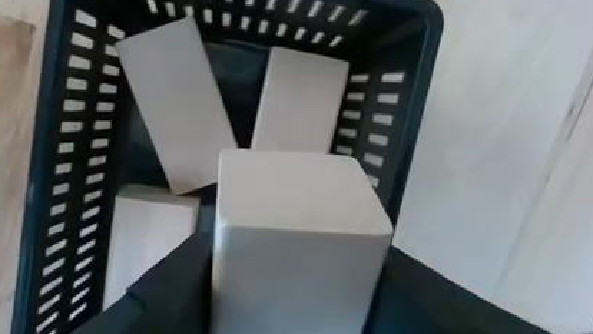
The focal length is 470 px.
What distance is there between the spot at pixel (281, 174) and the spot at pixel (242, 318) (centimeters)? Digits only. 2.9
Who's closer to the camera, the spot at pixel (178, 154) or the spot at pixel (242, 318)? spot at pixel (242, 318)
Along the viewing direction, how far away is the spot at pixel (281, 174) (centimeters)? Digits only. 9.3
